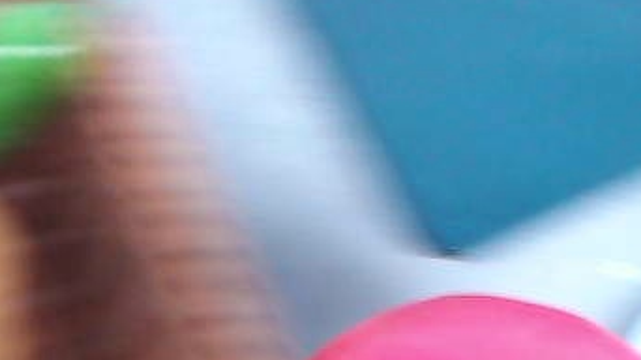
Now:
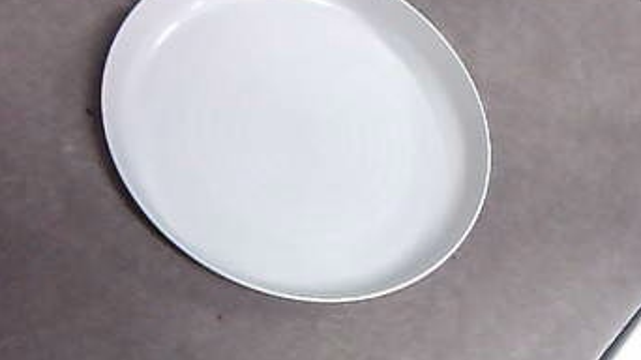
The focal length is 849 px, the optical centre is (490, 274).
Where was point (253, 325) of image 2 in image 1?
out of view
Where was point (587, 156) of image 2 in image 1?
out of view
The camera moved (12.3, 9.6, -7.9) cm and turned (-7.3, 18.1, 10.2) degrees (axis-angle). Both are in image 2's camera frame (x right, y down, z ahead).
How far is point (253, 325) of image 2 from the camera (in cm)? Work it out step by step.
Match in image 1: out of view, so can't triangulate
Estimated depth ≈ 38.5 cm
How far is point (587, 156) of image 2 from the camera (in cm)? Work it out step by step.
Match in image 1: out of view, so can't triangulate
Estimated depth ≈ 50.0 cm
